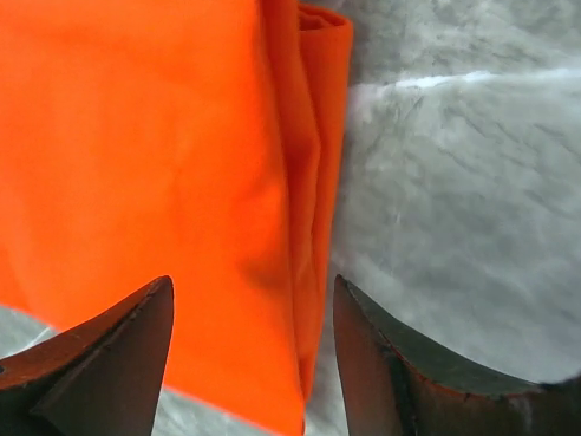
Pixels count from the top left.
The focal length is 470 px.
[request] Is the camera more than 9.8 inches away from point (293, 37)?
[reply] no
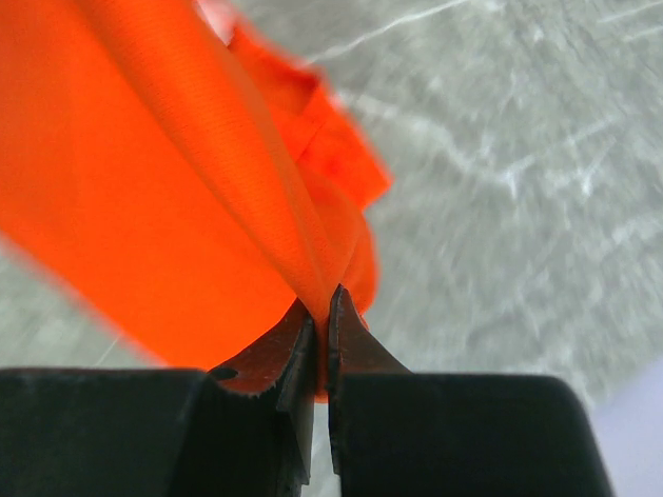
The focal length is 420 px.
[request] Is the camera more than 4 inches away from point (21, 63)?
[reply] yes
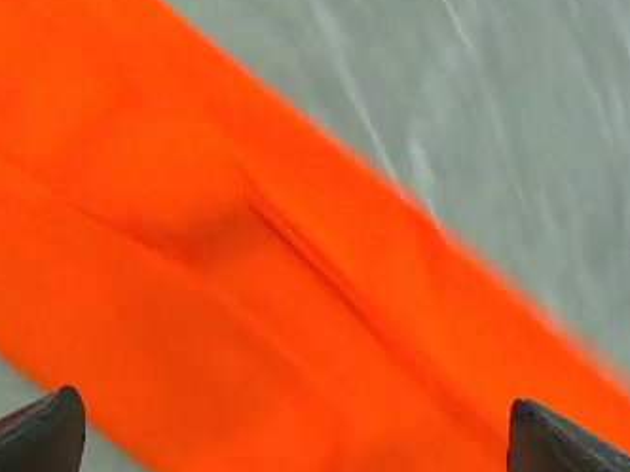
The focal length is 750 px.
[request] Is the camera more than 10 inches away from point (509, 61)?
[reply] yes
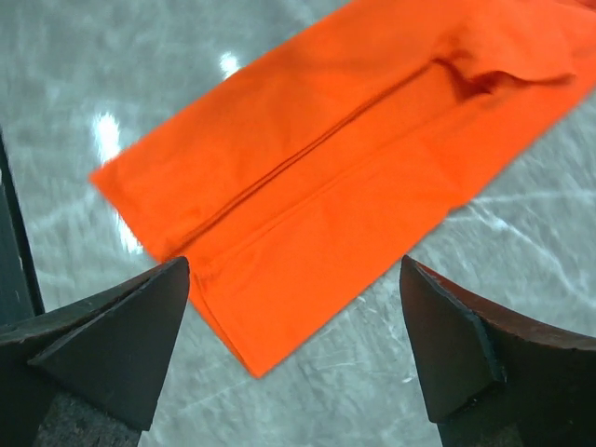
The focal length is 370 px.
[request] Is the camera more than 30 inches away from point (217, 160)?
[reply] no
